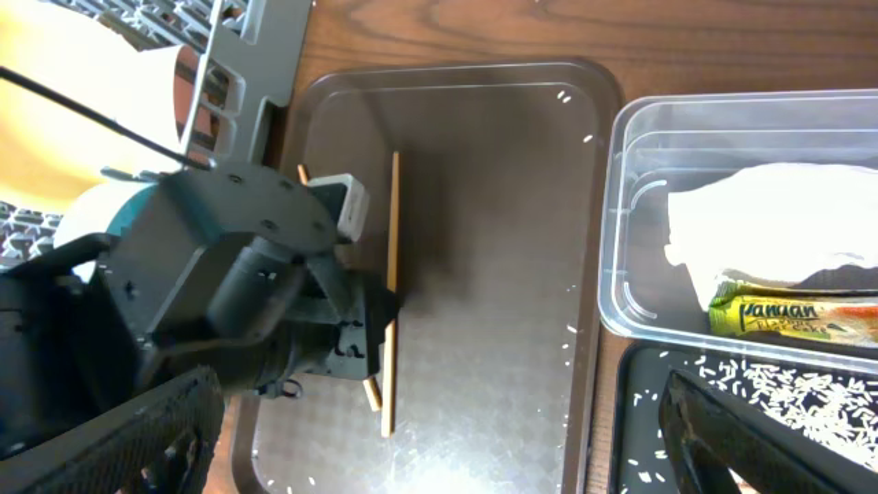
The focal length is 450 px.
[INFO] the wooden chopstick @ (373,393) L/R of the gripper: left
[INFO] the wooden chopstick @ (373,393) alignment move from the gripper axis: left by 5.2 cm / down by 19.4 cm
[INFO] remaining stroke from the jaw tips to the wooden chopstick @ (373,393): 21.3 cm
